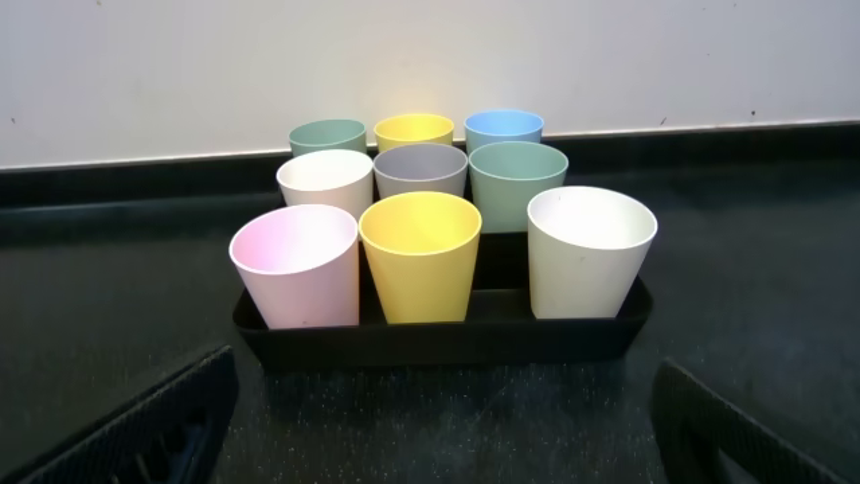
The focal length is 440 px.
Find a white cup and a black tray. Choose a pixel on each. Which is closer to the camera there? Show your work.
White cup: at (589, 252), depth ≈ 24.4 cm
Black tray: at (444, 342), depth ≈ 27.5 cm
Depths: 24.4 < 27.5
Closer: white cup
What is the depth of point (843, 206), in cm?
44.7
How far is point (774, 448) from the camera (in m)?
0.064
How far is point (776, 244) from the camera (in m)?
0.391
